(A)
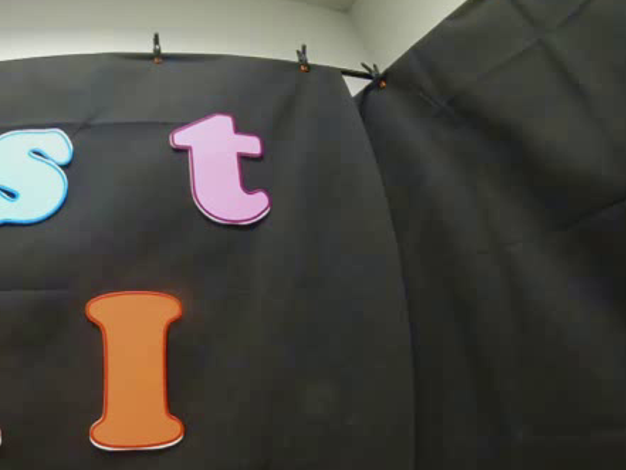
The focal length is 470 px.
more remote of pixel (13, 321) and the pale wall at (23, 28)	pale wall at (23, 28)
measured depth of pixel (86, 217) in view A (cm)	74.5
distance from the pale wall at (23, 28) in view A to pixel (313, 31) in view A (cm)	122.2
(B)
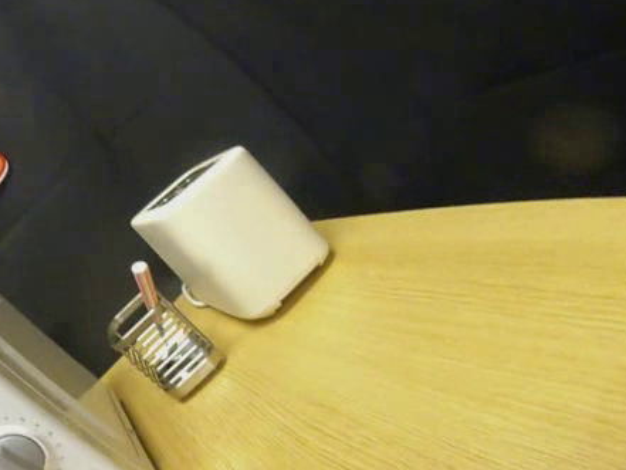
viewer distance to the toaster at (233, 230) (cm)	41.3
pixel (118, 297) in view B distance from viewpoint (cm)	68.3
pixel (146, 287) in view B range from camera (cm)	37.2
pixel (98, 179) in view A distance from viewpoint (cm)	78.9
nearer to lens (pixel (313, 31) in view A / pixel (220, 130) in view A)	pixel (220, 130) in view A
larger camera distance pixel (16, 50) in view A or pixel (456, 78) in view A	pixel (16, 50) in view A
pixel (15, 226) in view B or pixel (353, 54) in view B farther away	pixel (353, 54) in view B
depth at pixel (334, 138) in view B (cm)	88.5
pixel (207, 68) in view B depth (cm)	82.7
